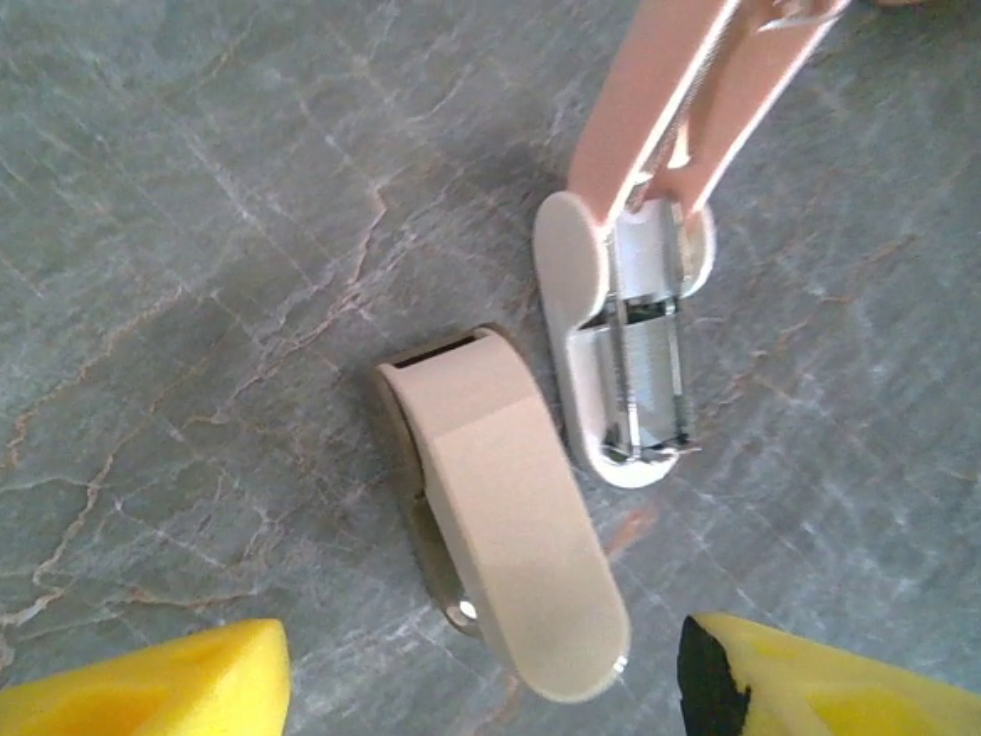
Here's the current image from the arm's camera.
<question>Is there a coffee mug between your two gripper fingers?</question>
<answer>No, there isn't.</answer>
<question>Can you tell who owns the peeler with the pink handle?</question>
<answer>I can't tell who owns it from this photo.</answer>
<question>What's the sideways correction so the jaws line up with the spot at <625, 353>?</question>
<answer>Right 2.9 cm</answer>
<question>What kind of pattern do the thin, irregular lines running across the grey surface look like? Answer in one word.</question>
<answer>Marble</answer>
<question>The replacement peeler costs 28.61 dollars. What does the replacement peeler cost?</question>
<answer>28.61 dollars</answer>
